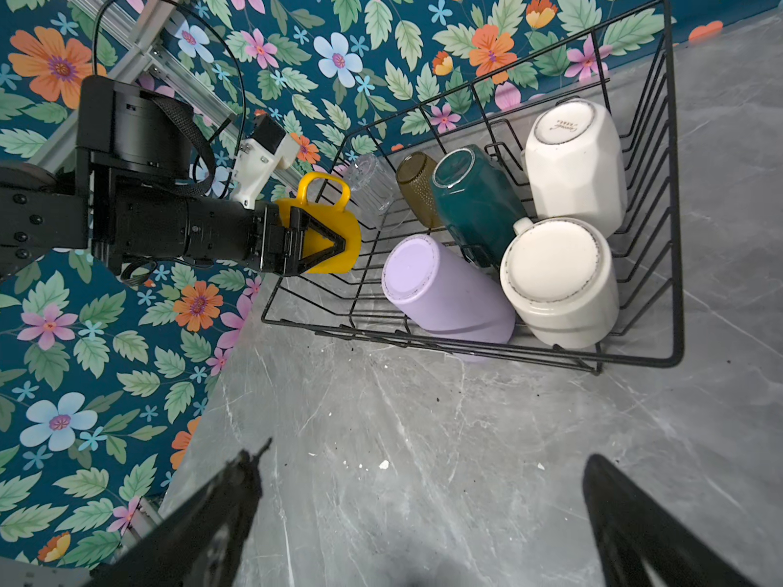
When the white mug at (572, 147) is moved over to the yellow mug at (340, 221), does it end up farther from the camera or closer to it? farther
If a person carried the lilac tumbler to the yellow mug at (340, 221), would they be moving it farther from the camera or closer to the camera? farther
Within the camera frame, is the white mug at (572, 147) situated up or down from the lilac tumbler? up
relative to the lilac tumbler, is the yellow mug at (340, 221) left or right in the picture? left
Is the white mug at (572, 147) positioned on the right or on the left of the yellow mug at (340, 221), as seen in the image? right
